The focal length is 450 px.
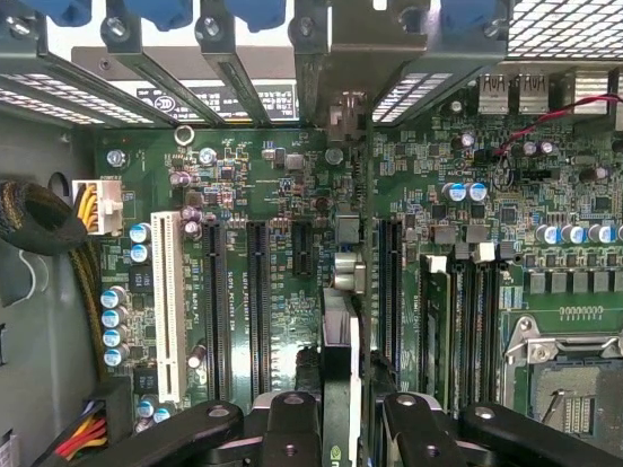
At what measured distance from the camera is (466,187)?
0.669 ft

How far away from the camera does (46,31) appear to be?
3.76 inches

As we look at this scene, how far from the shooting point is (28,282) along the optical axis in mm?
167

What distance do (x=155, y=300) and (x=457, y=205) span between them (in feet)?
0.491

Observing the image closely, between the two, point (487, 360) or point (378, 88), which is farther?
point (487, 360)

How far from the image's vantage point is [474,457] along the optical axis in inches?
3.62

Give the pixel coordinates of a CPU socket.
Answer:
[577, 387]

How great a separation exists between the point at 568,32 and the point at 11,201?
0.613ft

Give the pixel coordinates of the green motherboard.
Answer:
(265, 177)

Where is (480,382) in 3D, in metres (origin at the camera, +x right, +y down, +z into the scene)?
(0.083, 0.073, 0.216)

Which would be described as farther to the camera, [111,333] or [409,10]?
[111,333]

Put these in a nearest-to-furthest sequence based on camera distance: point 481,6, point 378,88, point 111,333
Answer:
point 481,6 < point 378,88 < point 111,333

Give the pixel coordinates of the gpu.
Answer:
[341,324]

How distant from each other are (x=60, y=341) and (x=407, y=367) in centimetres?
15.6

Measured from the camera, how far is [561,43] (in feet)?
0.484

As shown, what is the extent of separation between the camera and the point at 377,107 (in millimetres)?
158

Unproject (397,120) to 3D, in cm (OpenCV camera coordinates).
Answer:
(3.6, -4.8, 18.5)

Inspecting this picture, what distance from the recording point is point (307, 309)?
0.212 meters

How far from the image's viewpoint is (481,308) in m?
0.212

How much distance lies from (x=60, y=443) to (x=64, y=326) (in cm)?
4.7
